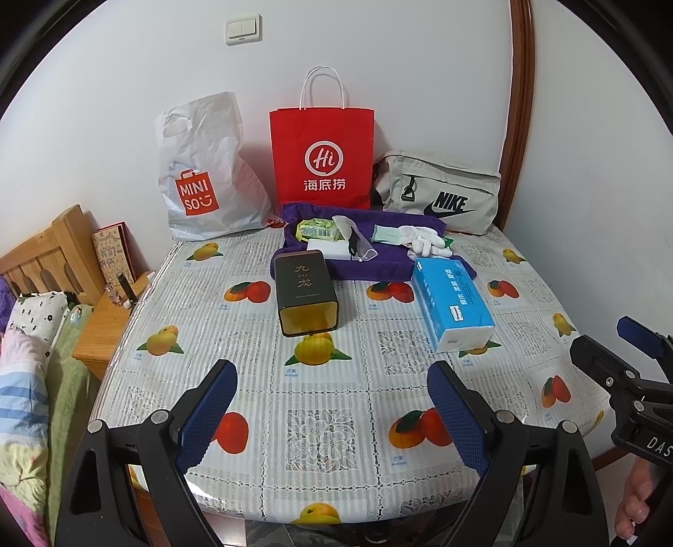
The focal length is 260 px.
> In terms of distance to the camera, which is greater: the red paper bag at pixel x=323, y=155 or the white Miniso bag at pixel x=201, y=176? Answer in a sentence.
The more distant is the red paper bag.
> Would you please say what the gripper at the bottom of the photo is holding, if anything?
Nothing; its jaws are open and empty.
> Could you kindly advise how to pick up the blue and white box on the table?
Please grip it gently by its two long sides so that the box is not crushed.
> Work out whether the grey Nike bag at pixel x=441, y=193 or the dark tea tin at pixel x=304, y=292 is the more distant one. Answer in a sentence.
It would be the grey Nike bag.
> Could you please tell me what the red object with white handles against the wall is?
It is a red shopping bag with a white round "Hi" logo and Chinese characters on it.
